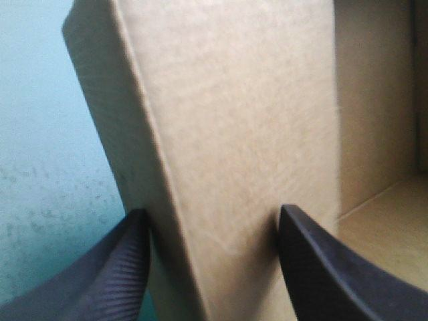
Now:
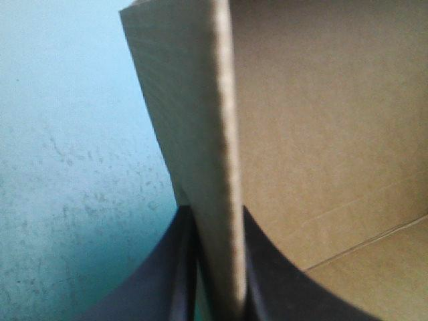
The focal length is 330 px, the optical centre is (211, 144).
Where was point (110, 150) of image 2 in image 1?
[57, 165]
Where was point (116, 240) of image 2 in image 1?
[64, 255]
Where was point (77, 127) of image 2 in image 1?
[20, 143]
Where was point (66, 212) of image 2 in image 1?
[11, 231]
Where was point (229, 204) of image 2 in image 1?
moved
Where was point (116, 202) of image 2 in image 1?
[64, 217]
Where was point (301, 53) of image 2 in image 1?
hidden
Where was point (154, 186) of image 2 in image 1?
[104, 200]
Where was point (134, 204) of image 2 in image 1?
[83, 219]
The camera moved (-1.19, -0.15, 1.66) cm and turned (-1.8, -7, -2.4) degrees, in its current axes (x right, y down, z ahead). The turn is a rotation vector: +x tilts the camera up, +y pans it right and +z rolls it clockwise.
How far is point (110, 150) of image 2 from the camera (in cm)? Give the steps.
Match in image 1: (57, 165)
Lens distortion: small
Without the rotation = (57, 165) rotated by (1.8, 7, 2.4) degrees = (103, 149)
Parallax in x = 103 - 110 = -7 px, too small to triangulate
Depth ≈ 35.6 cm
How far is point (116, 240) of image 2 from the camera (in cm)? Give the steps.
Match in image 1: (64, 255)
Lens distortion: small
Without the rotation = (64, 255) rotated by (1.8, 7, 2.4) degrees = (107, 234)
Parallax in x = 107 - 116 = -9 px, too small to triangulate
Depth ≈ 31.7 cm
